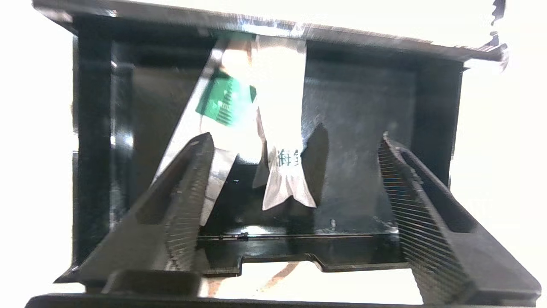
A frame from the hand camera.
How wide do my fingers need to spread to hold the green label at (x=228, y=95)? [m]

0.027 m.

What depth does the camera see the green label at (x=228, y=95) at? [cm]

16.5 cm.

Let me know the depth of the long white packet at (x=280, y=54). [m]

0.158 m.

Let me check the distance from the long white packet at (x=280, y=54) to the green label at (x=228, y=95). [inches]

1.5 in.

